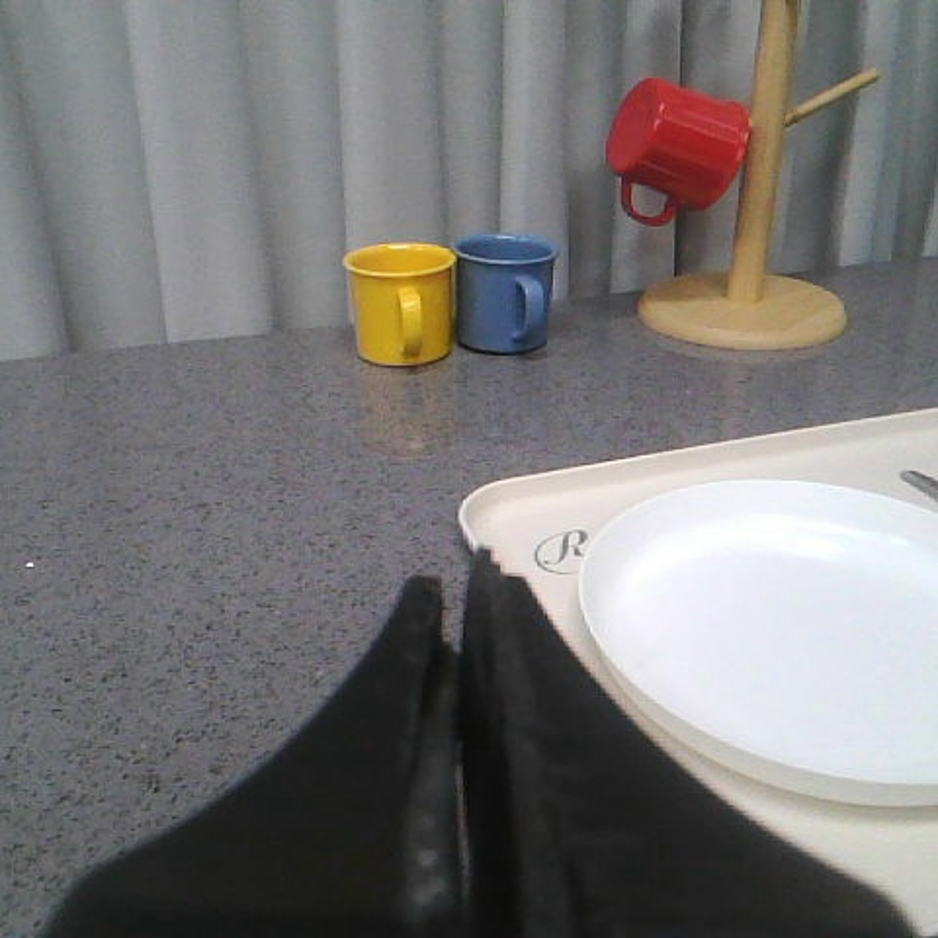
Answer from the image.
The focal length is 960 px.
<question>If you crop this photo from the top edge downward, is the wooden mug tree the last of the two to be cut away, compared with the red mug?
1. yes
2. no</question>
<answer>1. yes</answer>
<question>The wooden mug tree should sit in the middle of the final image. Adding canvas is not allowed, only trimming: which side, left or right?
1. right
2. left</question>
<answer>2. left</answer>
